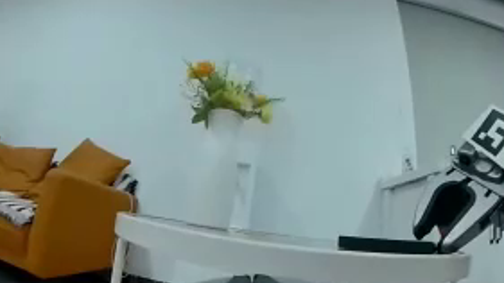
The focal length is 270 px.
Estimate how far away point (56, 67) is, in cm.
182.0
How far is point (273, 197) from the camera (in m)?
1.481
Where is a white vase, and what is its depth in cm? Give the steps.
Pixel: (214, 165)
Endpoints: (193, 165), (235, 170)
Size in the image = √((235 - 193)² + (170 - 165)²) = 42 px
True size ≈ 8.5 cm
Distance = focal length · true size / size in the image = 270 · 8.5 / 42 = 54.6 cm
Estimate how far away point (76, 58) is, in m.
1.834
